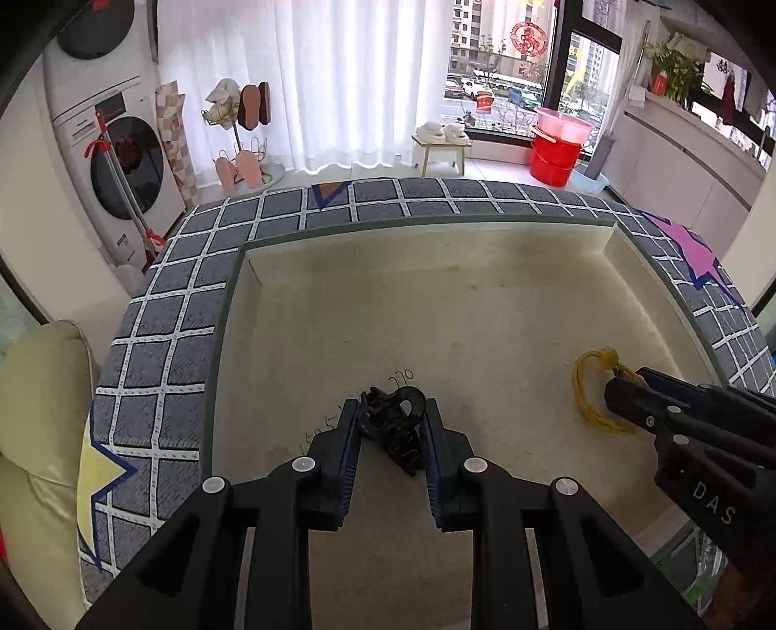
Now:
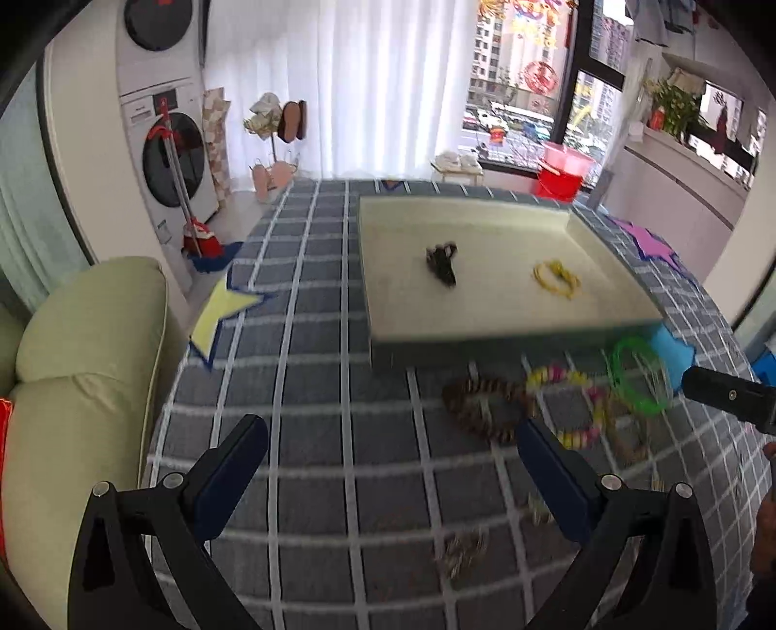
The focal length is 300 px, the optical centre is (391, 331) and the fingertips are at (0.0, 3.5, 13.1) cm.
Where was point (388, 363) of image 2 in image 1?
out of view
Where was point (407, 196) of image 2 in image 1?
[339, 232]
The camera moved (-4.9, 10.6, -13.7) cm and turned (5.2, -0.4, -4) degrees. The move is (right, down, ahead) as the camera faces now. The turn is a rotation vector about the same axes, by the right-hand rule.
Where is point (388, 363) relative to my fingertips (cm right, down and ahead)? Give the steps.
Match in image 1: out of view, so can't triangulate
Estimated depth ≈ 18.6 cm
Right of the camera = (x - centre x) * depth / focal length = (388 - 391) * 18.6 / 300 = -0.2 cm
Down from the camera = (y - centre y) * depth / focal length = (363 - 331) * 18.6 / 300 = 2.0 cm
Offset = (right, down, depth) - fingertips = (-0.2, 2.0, 18.6) - (0.0, 3.5, 13.1) = (-0.2, -1.5, 5.5) cm
Between the fingers? no
